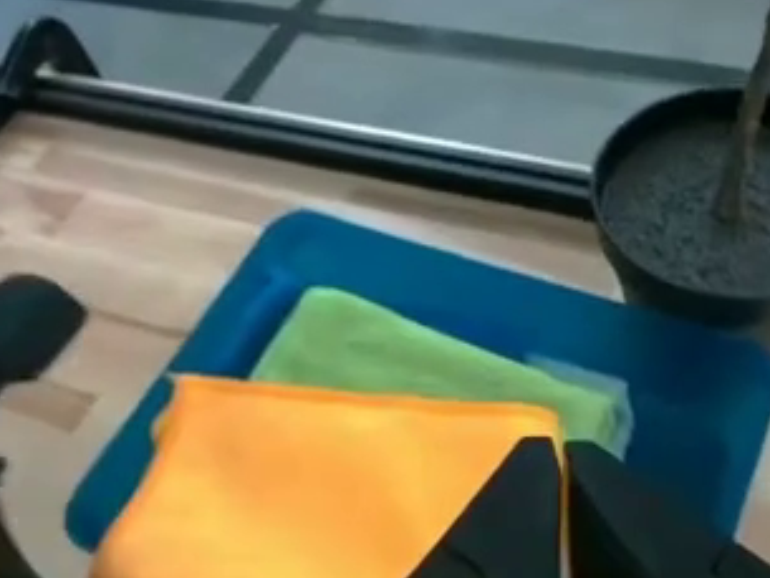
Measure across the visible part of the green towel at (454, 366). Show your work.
Real size ≈ 16.0 cm
Edge pixels: (277, 330), (626, 402)
Apparent size = √((626 - 277)² + (402 - 330)²) = 356 px
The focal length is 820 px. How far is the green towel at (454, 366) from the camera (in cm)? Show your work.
Depth = focal length · real size / apparent size = 820 · 16.0 / 356 = 36.9 cm
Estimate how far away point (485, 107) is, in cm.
183.5
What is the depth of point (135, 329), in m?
0.471
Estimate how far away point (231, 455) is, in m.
0.324
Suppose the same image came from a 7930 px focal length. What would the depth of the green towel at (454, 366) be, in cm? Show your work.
Depth = focal length · real size / apparent size = 7930 · 16.0 / 356 = 356.4 cm
